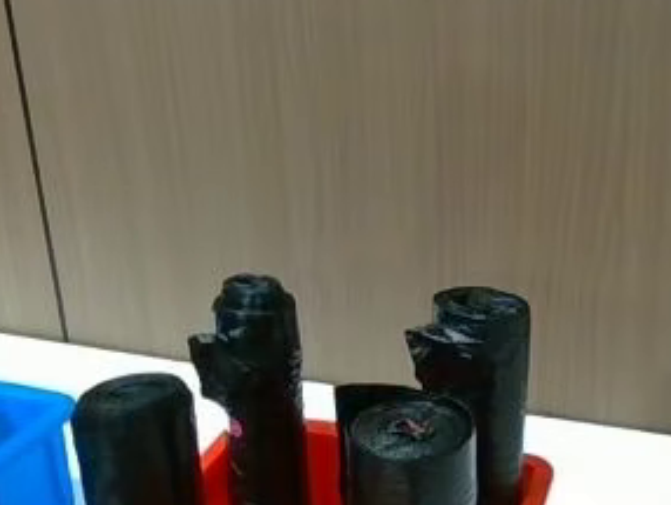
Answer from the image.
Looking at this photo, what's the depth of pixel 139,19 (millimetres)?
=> 661 millimetres
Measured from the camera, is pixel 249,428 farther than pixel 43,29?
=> Nope
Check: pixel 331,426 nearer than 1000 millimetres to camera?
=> Yep
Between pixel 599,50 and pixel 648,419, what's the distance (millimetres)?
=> 250 millimetres
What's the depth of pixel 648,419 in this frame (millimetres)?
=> 608 millimetres
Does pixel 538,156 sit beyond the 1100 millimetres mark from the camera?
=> Nope
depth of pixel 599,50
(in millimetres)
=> 541 millimetres
